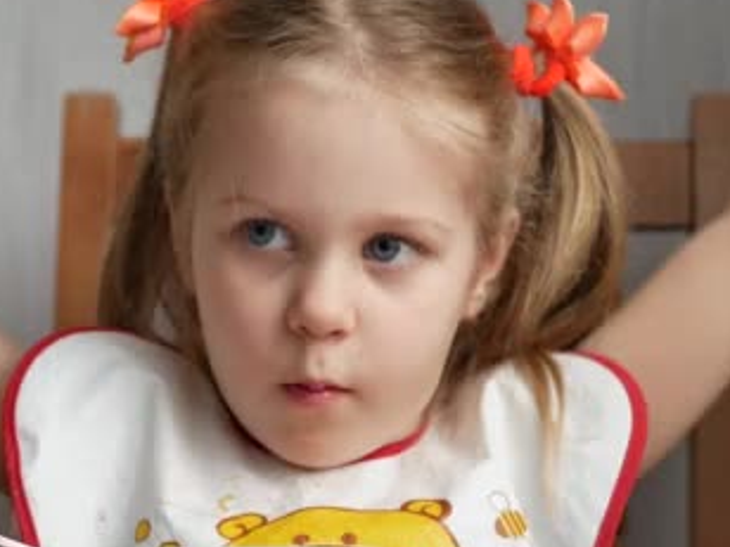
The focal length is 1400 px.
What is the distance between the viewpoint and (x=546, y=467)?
3.01 ft

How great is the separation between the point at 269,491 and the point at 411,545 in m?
0.10

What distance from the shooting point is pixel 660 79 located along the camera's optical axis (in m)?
1.17

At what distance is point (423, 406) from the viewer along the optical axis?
0.91 m

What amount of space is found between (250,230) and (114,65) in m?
0.45

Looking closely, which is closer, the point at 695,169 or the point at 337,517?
the point at 337,517

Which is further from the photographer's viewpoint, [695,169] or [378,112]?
[695,169]

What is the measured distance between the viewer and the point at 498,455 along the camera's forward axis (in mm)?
920

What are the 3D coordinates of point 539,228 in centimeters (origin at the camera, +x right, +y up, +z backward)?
(12, 3, -98)

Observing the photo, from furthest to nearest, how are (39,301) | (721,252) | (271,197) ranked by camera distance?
1. (39,301)
2. (721,252)
3. (271,197)

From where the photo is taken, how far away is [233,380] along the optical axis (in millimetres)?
836

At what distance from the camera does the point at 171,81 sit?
2.96 feet

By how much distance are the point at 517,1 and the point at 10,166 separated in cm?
45

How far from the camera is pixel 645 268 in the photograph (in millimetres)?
1153

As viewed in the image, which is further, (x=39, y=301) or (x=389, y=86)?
(x=39, y=301)

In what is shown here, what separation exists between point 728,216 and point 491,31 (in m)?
0.21

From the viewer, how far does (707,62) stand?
116cm

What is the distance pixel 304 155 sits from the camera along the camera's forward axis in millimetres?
780

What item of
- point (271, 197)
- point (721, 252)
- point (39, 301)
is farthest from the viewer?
point (39, 301)

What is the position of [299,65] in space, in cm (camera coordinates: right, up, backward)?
(-4, 12, -81)

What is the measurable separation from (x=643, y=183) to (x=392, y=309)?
14.8 inches

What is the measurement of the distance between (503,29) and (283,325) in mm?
471

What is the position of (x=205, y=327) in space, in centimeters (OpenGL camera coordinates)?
(-10, -3, -85)
